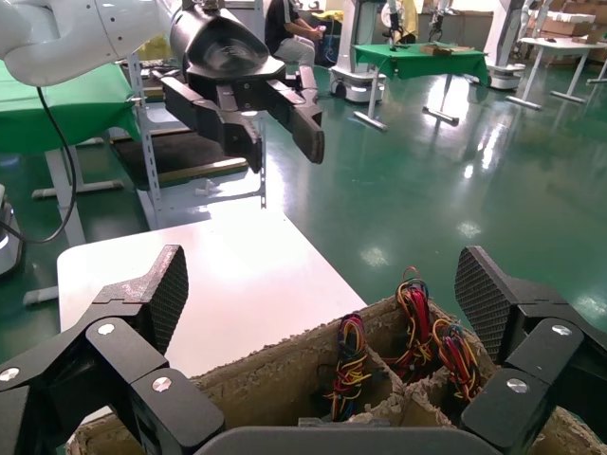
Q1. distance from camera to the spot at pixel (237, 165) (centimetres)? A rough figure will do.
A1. 185

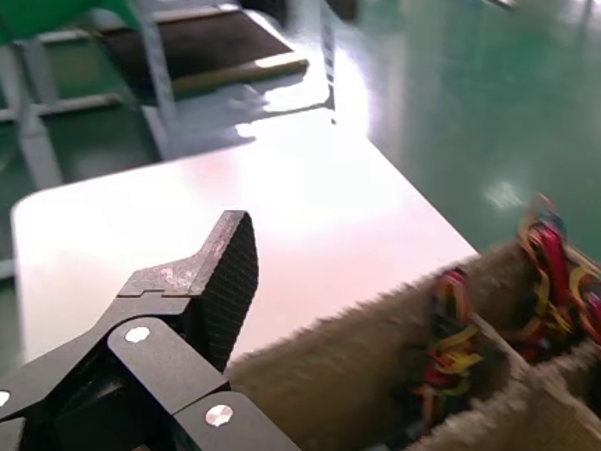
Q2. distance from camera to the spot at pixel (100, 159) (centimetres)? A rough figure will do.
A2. 241

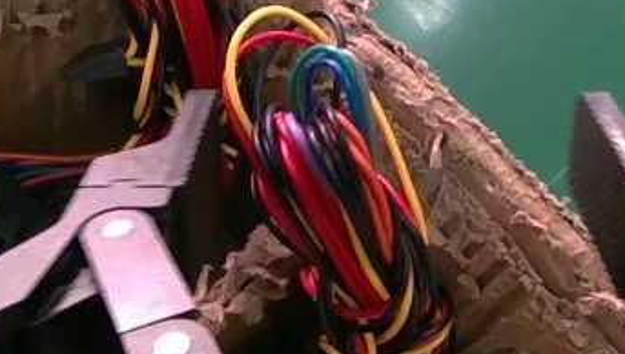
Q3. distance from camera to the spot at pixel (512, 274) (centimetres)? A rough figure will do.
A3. 19

